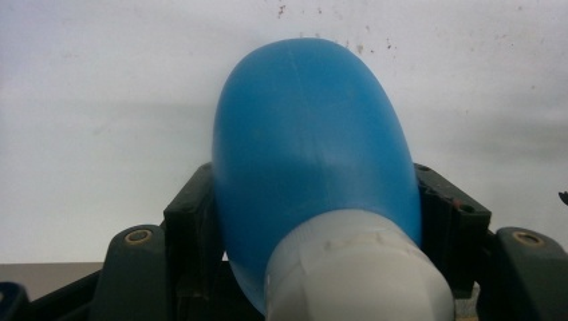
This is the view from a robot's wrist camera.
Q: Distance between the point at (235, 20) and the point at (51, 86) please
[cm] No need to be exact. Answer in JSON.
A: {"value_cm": 14}
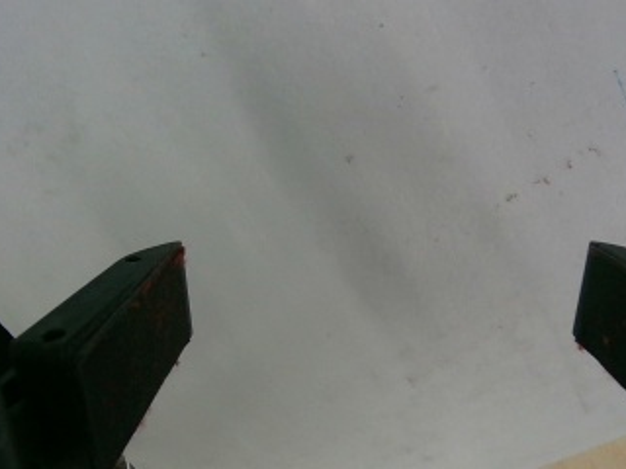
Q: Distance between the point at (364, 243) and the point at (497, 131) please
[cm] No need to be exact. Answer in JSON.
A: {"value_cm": 7}
